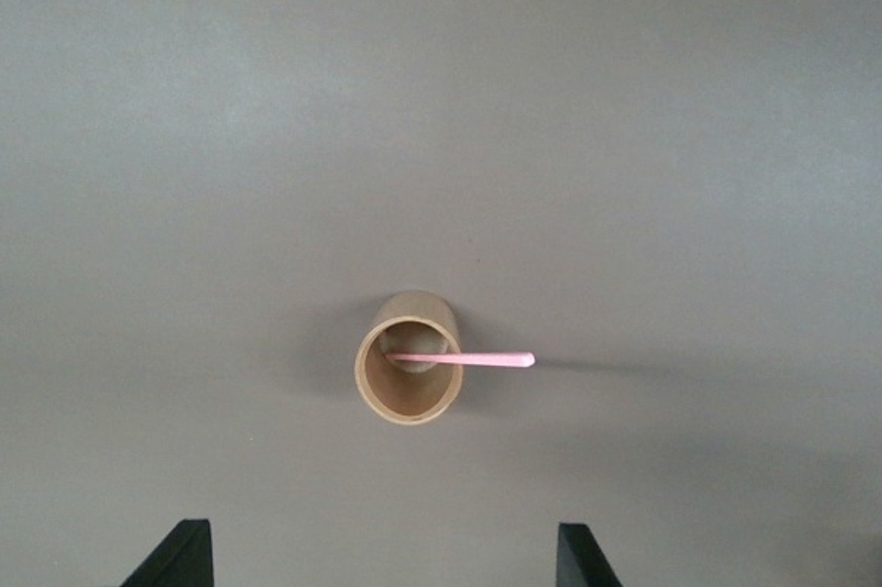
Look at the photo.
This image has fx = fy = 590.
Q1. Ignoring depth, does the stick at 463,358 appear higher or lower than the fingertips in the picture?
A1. Higher

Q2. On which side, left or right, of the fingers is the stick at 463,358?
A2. Right

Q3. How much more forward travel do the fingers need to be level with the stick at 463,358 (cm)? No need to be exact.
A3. 25 centimetres

